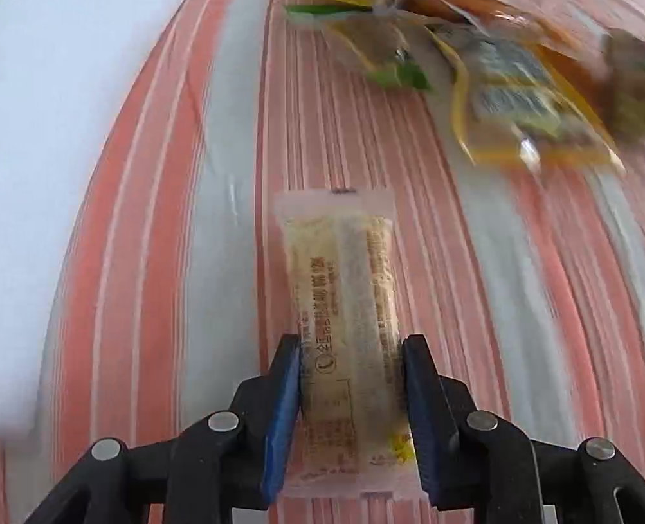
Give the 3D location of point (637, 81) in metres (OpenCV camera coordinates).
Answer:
(0.177, -0.101, 0.154)

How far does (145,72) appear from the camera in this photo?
19.3cm

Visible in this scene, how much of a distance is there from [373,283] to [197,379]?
0.067 m

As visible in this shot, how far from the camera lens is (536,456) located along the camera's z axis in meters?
0.067

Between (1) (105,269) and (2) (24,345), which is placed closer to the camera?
(2) (24,345)

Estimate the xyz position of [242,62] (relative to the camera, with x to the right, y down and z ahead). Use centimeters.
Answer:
(-4.6, -10.9, 19.6)

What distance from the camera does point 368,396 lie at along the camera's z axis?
113mm

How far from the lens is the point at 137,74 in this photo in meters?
0.189

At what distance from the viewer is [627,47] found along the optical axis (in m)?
0.167

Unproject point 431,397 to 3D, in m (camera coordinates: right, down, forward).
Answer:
(0.025, 0.032, 0.087)

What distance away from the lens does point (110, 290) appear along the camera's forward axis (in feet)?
0.453

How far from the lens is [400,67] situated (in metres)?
0.165

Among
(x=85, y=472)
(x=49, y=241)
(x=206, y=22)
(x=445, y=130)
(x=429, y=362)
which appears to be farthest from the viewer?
(x=206, y=22)

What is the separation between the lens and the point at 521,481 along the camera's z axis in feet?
0.186

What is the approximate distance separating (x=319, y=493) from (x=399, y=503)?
0.026 meters

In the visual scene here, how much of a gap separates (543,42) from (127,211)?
0.254 m

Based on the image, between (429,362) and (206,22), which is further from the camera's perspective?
(206,22)

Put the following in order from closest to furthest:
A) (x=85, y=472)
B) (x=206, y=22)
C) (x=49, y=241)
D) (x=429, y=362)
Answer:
(x=85, y=472) < (x=429, y=362) < (x=49, y=241) < (x=206, y=22)

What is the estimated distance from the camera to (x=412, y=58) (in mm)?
169

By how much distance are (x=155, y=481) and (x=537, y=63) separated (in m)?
0.238

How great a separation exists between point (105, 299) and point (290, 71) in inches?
5.69

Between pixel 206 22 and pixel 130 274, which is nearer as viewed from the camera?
pixel 130 274
